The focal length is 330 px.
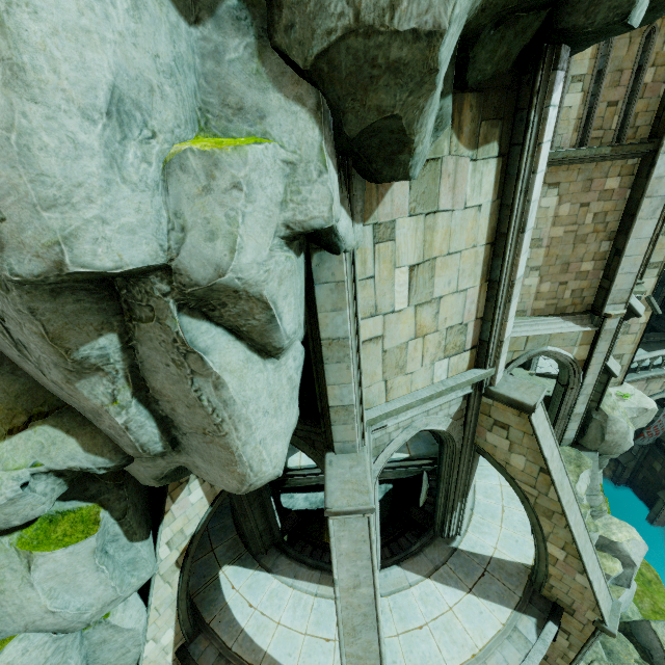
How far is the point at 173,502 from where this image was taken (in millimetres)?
8016

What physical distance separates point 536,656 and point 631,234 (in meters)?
11.9

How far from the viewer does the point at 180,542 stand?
8.51 metres

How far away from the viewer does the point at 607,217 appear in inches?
400

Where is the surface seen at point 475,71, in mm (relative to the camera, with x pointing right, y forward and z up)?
(1905, 4434, 3485)

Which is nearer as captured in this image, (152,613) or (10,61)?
(10,61)

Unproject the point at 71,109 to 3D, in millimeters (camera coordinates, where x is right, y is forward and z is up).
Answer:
(-1748, 2225, 1491)

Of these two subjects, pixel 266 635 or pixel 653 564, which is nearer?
pixel 266 635

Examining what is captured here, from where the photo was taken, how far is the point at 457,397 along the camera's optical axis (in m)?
7.98

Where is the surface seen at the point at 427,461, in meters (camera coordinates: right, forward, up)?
(4.10, 14.34, -5.58)

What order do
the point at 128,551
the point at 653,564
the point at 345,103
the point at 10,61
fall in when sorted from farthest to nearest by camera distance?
the point at 653,564 > the point at 128,551 > the point at 345,103 > the point at 10,61

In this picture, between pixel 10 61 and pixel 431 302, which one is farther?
pixel 431 302

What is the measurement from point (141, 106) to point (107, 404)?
135 inches

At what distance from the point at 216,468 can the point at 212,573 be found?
29.2 feet

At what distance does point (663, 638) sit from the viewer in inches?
634

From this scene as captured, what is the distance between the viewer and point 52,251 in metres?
2.45

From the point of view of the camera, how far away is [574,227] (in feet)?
33.7

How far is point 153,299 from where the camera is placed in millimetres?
3357

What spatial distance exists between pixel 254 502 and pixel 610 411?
14.1 meters

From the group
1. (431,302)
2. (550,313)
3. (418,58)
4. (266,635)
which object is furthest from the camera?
(550,313)

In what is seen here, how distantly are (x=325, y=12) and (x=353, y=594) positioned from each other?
805 cm

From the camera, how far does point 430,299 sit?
6449 millimetres

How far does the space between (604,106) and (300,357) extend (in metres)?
10.5
